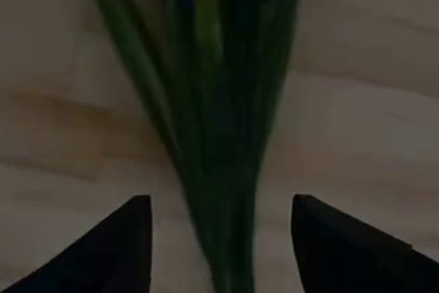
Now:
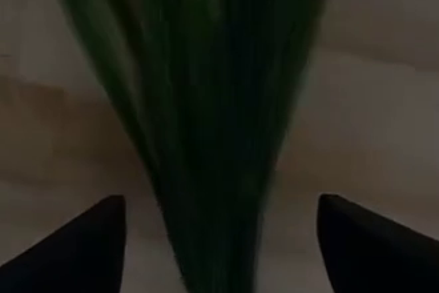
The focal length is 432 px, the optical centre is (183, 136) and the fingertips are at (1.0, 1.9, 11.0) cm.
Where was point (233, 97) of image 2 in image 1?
[232, 112]
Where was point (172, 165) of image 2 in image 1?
[189, 163]
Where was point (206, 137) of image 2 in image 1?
[214, 142]
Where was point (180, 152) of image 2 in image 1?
[195, 153]
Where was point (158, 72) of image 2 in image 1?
[180, 96]
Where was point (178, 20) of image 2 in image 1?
[193, 59]
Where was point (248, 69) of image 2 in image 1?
[242, 92]
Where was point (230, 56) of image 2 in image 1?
[229, 83]
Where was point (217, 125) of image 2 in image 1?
[222, 133]
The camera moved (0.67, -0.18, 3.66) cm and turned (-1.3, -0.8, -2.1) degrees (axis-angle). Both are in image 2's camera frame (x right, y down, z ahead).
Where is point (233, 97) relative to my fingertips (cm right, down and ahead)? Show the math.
In image 1: (232, 112)
Lens distortion: small
Corrected for the turn = (232, 112) rotated by (1.3, 0.8, 2.1) degrees = (239, 104)
Shift in y = 104 − 97 = 7 px, too small to triangulate
Depth by eye ≈ 10.0 cm
Right of the camera = (x − centre x) × depth / focal length = (233 − 183) × 10.0 / 432 = 1.2 cm
Down from the camera = (y − centre y) × depth / focal length = (97 − 136) × 10.0 / 432 = -0.9 cm
Offset = (right, down, depth) − fingertips = (1.2, -0.9, 10.0) − (1.0, 1.9, 11.0) = (0.2, -2.8, -1.0) cm
Between the fingers? no
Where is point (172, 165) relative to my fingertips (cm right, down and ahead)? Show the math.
In image 1: (189, 163)
Lens distortion: small
Corrected for the turn = (189, 163) rotated by (1.3, 0.8, 2.1) degrees = (194, 153)
Shift in x = 194 − 172 = 22 px
Pixels from centre = 194 − 183 = 11 px
Depth = (focal length × move right − pixels from centre × move ahead) / shift = (432 × 0.67 − 11 × 3.66) / 22 = (289.44 − 40.26) / 22 = 249.18 / 22 = 11.3 cm
Right of the camera = (x − centre x) × depth / focal length = (172 − 183) × 11.3 / 432 = -0.3 cm
Down from the camera = (y − centre y) × depth / focal length = (165 − 136) × 11.3 / 432 = 0.8 cm
Offset = (right, down, depth) − fingertips = (-0.3, 0.8, 11.3) − (1.0, 1.9, 11.0) = (-1.3, -1.1, 0.3) cm
Between the fingers? maybe
